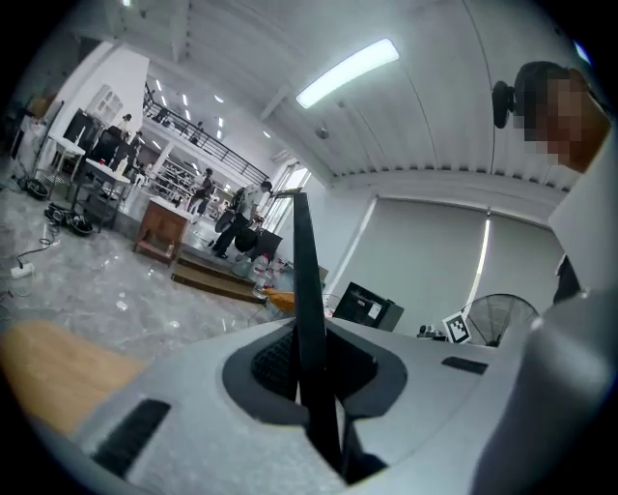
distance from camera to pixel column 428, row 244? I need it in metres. 1.592 metres.
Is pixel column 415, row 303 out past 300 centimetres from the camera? No.
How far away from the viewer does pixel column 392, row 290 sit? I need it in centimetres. 171.6 centimetres.
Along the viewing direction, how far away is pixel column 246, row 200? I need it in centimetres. 233.0 centimetres.
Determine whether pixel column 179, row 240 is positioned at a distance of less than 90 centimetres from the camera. No.
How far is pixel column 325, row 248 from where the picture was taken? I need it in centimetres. 260.4 centimetres.
